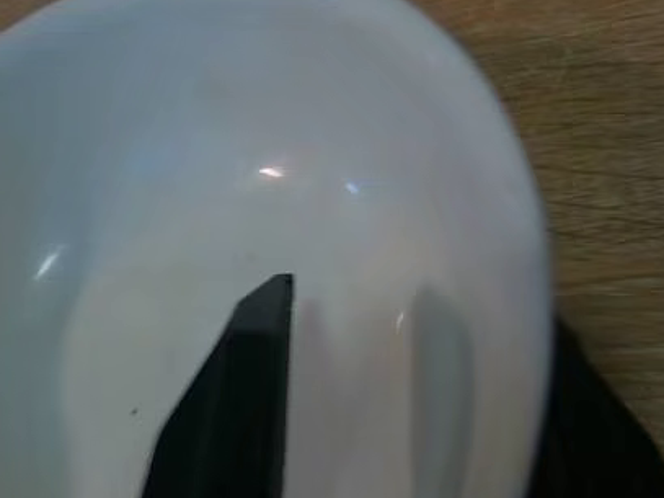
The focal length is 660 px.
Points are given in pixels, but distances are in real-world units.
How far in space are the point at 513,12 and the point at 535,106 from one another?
0.094ft

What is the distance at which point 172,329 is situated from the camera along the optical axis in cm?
14.0

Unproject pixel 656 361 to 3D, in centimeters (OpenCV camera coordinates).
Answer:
(5.3, 1.8, 11.1)

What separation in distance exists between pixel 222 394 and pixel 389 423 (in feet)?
0.14

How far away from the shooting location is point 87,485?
0.13m

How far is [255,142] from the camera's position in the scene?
0.440 feet

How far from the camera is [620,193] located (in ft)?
0.41

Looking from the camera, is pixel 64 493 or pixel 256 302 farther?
pixel 64 493

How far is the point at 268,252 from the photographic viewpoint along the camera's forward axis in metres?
0.14

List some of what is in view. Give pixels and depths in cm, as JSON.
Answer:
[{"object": "bowl", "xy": [198, 120], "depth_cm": 13.5}]

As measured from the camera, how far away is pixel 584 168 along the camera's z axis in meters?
0.13

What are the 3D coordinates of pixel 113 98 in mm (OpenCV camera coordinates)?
(-45, -31, 136)

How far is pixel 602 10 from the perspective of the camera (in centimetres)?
14.4

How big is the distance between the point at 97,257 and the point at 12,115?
0.117 ft

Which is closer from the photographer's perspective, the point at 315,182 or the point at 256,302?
the point at 256,302

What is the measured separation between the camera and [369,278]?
12.0 centimetres
